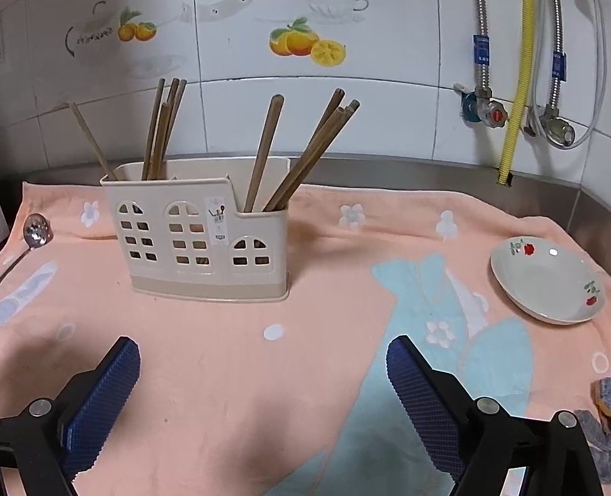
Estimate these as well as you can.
Q1. The cream plastic utensil holder at 202,246 to the metal slotted spoon at 36,230, how far?
A1. about 38.3 centimetres

Q2. Which is further off, the metal slotted spoon at 36,230 or the cream plastic utensil holder at 202,246?
A2. the metal slotted spoon

Q3. How much is the distance from the surface at 80,252 to the surface at 467,147?
A3. about 61.4 centimetres

Q4. Where along the depth axis is the surface at 467,147, counting from the camera?
A4. about 42.9 centimetres

Q5. Is the surface at 80,252 less than 19 centimetres away from where the picture was taken? Write 1 for yes and 0 for no.
A5. 0

Q6. checking depth order, the surface at 243,194 or the surface at 258,489 nearer the camera?
A6. the surface at 258,489

